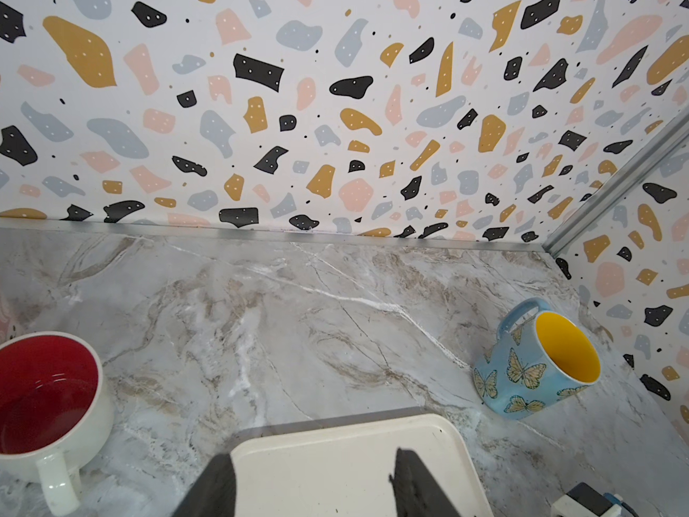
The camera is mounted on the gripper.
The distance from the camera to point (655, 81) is 55.7 cm.
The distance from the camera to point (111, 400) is 28.4 cm.
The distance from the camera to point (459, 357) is 49.8 cm.
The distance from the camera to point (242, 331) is 40.1 cm.
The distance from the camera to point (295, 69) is 38.6 cm.
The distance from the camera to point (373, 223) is 60.6 cm.
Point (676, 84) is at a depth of 57.7 cm.
